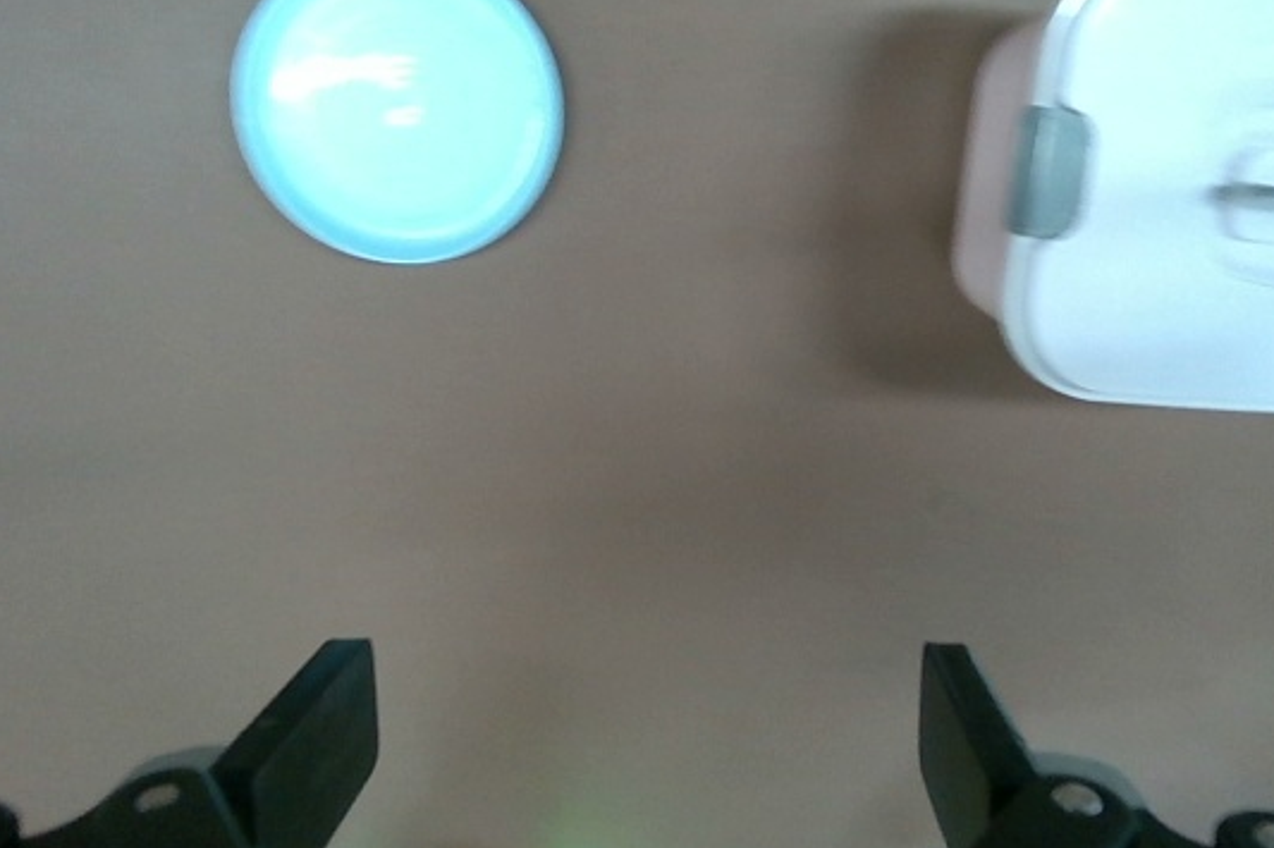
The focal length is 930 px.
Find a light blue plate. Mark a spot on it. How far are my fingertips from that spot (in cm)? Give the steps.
Where the fingertips would meet: at (647, 694), depth ≈ 16.4 cm
Light blue plate: at (397, 106), depth ≈ 56.0 cm
Ahead = object depth − fingertip depth = 56.0 − 16.4 = 39.6 cm
Right of the fingertips ≈ -17.6 cm
Down from the fingertips ≈ -20.7 cm
Distance = √(ahead² + right² + down²) = √(39.6² + (-17.6)² + (-20.7)²) = 48.0 cm
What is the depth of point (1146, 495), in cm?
69.7
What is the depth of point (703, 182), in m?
0.600
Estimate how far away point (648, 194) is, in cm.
59.7
